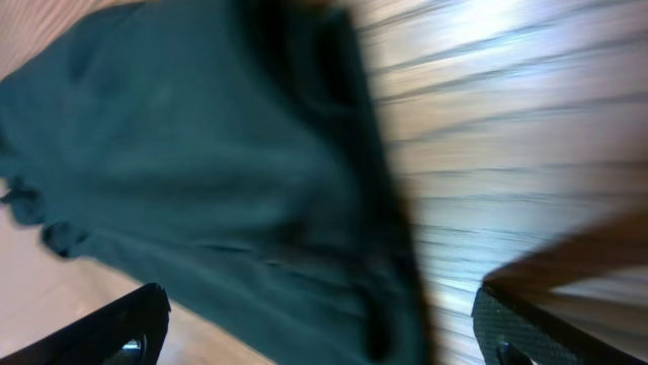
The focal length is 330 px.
from the fingertips, is the black fabric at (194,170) under 6 centimetres away
No.
